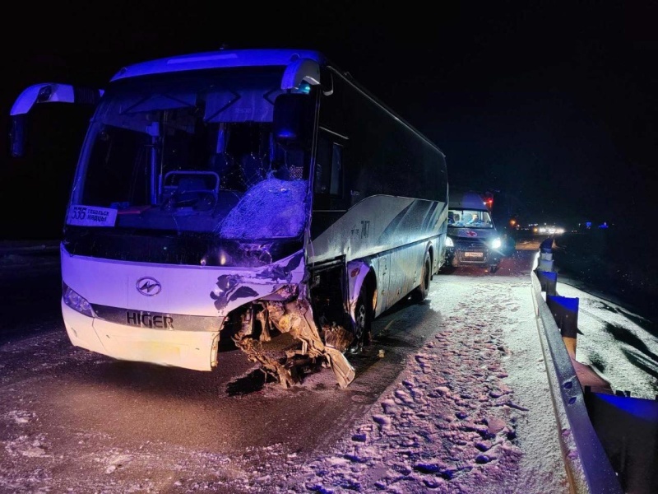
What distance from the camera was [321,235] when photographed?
4.98 metres

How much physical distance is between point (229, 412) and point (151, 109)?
11.0 feet

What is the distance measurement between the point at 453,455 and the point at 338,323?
212cm

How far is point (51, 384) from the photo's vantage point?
529cm

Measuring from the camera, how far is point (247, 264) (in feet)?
14.4

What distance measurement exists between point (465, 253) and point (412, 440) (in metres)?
13.2

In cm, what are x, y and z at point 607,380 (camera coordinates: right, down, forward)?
(461, 222, 786)

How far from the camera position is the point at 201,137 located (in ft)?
17.4

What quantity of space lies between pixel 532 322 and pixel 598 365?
1340 mm

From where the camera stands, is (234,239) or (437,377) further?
(437,377)

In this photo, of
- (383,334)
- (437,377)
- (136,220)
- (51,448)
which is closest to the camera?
(51,448)

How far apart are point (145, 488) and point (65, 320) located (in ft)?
8.02

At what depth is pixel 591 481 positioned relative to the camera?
304cm

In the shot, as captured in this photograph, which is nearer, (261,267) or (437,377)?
(261,267)

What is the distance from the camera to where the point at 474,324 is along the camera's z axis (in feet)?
28.6

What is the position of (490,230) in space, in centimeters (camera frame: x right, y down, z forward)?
(586, -61, 1719)

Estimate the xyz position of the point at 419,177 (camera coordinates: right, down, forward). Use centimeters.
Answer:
(196, -150, 1022)

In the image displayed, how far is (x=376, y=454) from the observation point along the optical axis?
156 inches

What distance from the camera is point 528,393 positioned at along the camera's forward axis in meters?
5.38

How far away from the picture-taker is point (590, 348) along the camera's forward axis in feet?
31.8

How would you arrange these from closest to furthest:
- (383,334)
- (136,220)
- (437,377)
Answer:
(136,220) → (437,377) → (383,334)

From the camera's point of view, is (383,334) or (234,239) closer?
(234,239)

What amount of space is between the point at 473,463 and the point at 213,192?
3.47 m
